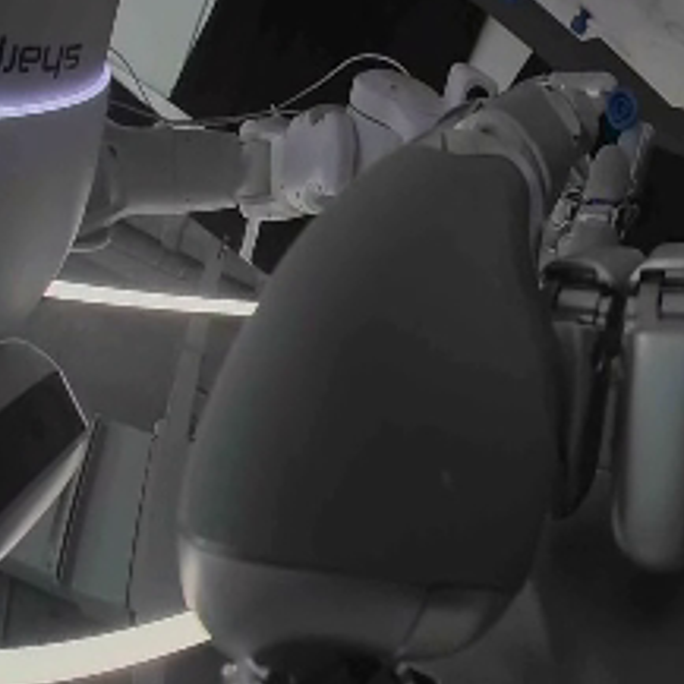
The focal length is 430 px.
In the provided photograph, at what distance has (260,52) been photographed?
1.422m

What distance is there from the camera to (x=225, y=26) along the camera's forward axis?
1.389 m

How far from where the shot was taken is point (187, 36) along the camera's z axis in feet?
4.680

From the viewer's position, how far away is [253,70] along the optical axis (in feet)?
4.754

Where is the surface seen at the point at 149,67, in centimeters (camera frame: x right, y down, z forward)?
(-79.0, -76.0, 147.2)

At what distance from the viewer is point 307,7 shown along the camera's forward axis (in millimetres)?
1348

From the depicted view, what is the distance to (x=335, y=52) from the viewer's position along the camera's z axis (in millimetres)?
1384

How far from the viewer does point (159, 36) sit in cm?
142.7

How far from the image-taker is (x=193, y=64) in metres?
1.446

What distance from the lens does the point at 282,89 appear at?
1.467 m
